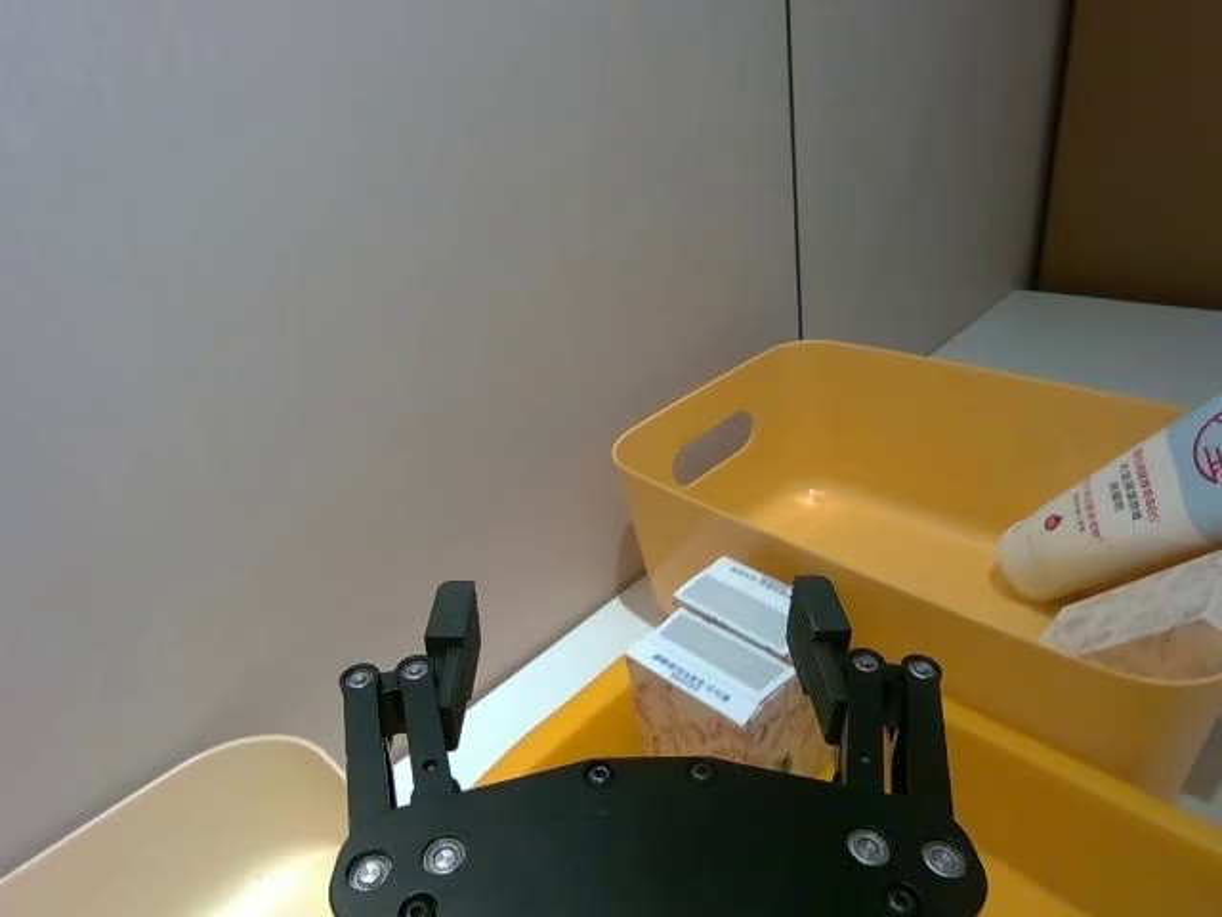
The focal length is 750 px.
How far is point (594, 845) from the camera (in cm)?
12.2
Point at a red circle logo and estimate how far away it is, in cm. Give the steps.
Location: (1207, 449)
Opposite edges: (1207, 421), (1207, 480)
Size in pixels = 480 - 421 = 59 px
Actual size ~ 2.8 cm
Distance = focal length * actual size / size in pixels = 750 * 2.8 / 59 = 35.6 cm
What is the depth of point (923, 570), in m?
0.482
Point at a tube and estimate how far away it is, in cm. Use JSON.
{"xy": [1148, 511], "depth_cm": 36.1}
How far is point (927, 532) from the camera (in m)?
0.508
